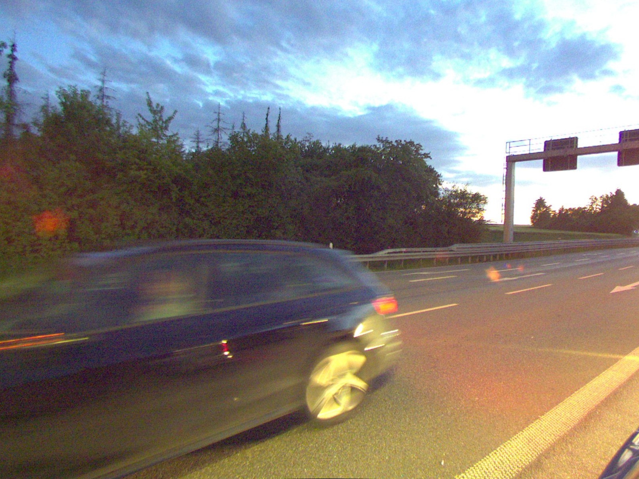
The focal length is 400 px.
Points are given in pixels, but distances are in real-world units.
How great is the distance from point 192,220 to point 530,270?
1519cm

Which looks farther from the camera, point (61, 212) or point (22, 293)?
point (61, 212)

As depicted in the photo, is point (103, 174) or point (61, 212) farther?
point (103, 174)

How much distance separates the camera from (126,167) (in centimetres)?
1688

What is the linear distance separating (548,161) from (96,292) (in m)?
32.4

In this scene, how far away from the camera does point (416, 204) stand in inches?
1066

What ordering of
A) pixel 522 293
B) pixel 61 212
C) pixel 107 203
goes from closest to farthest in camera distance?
pixel 522 293
pixel 61 212
pixel 107 203

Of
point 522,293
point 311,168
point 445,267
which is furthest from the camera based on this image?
point 311,168

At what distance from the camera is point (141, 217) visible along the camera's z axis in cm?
1692

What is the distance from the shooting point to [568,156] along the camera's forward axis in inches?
1103

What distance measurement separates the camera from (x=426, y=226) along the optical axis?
90.5 ft

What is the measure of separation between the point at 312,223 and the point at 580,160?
65.1 ft

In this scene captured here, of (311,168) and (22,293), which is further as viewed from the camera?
(311,168)

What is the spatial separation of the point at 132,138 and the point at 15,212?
5115 mm

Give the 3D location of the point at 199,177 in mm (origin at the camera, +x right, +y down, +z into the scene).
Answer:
(-5988, -2989, 19869)

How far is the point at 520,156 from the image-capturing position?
2968cm

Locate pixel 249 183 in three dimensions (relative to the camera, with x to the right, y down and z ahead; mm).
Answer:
(-3480, -2670, 19724)

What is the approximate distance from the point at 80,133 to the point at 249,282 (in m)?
19.9

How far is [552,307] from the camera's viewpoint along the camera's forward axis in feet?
26.6

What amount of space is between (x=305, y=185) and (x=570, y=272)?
46.1ft

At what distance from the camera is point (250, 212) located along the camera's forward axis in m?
20.6

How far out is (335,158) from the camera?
83.4 feet

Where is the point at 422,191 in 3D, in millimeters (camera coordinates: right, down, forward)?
(6703, -3019, 25493)
